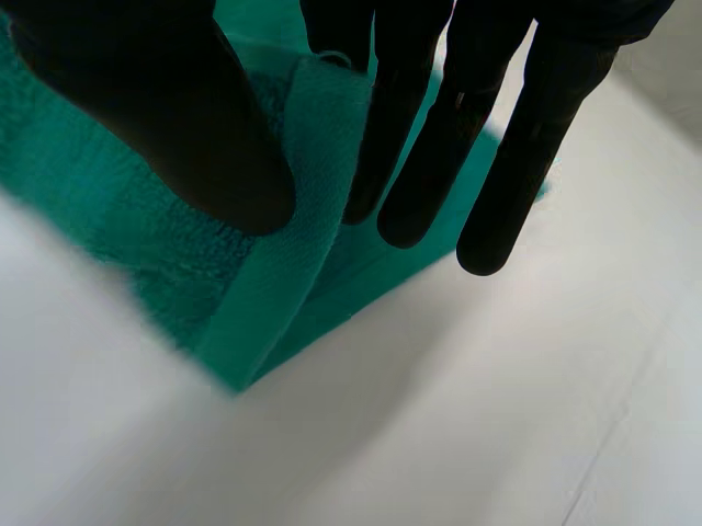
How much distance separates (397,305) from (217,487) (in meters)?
0.111

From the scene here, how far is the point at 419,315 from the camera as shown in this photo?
0.217 metres

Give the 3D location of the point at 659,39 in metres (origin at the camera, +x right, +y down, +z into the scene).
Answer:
(0.357, -0.251, 0.490)

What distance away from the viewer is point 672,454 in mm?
236

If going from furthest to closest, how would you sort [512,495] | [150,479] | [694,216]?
[694,216] > [512,495] > [150,479]

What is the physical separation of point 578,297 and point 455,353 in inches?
4.38

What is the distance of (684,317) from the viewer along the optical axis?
309mm

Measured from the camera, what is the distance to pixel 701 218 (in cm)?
41.0

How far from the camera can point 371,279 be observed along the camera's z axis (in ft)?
0.710

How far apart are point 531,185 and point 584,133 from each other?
0.348 m

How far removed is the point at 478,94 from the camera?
4.77 inches

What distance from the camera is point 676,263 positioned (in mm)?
344

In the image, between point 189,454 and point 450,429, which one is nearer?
point 189,454

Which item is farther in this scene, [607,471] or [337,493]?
[607,471]

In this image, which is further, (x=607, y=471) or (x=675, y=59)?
(x=675, y=59)

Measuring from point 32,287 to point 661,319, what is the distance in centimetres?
36.4

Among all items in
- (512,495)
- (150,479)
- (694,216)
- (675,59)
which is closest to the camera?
(150,479)

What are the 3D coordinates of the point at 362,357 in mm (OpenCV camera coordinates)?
(7, 44, 195)

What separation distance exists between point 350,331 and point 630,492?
16.3cm

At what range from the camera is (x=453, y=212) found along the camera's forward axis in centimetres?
26.9

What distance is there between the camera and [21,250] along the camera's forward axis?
0.554 ft

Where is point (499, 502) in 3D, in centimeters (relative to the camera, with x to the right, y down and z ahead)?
(6.6, 10.6, 18.6)

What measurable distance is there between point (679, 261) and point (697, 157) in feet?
0.741
